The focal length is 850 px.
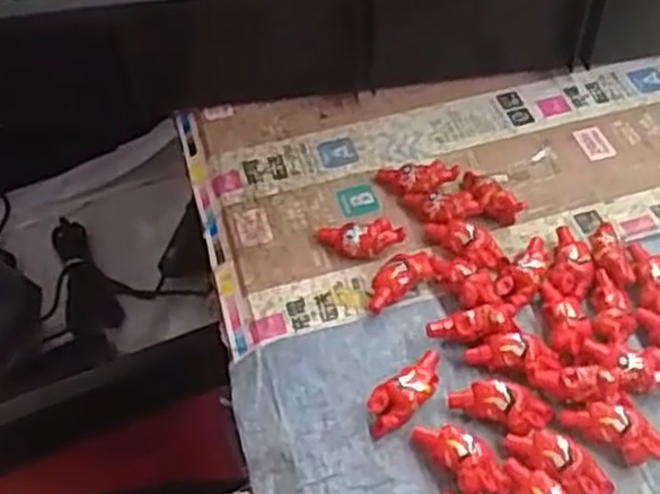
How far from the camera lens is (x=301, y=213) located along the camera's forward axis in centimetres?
43.2

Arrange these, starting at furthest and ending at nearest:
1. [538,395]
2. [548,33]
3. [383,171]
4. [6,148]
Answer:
[6,148] > [548,33] > [383,171] > [538,395]

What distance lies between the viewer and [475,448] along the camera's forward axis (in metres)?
0.337

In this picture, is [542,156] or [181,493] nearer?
[542,156]

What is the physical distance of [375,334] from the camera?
1.266 ft

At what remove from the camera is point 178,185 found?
0.799m

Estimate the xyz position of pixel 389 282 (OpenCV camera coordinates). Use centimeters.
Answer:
(2.8, 1.6, 38.9)

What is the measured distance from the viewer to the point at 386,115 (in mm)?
474

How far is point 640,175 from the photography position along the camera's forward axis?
44.0 cm

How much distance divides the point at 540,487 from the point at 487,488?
2.0 centimetres

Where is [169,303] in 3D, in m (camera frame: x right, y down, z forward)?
(-0.133, 0.046, 0.718)

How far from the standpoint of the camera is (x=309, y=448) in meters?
0.353

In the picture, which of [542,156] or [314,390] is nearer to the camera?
[314,390]

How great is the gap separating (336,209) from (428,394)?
0.119 metres

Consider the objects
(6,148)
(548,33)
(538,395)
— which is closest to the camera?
(538,395)

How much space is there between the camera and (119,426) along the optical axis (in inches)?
25.83

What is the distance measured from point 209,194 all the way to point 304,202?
0.054 meters

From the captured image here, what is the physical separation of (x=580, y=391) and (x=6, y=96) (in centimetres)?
34.0

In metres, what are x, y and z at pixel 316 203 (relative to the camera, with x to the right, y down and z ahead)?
(-0.007, -0.023, 0.437)

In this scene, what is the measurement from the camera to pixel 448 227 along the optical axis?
413 mm

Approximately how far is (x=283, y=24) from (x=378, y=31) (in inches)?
2.25

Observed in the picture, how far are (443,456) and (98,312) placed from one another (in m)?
0.446

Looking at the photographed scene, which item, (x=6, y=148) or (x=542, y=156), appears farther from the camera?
(x=6, y=148)
